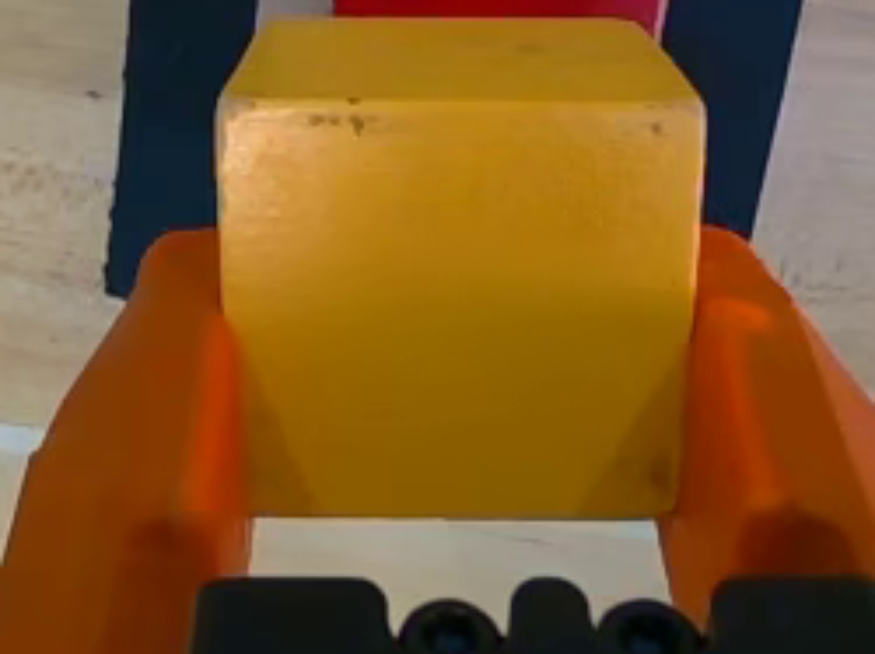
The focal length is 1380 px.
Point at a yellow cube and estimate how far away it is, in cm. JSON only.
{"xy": [456, 194], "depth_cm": 12.0}
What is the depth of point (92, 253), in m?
0.226
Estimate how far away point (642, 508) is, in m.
0.130
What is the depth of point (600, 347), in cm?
12.5
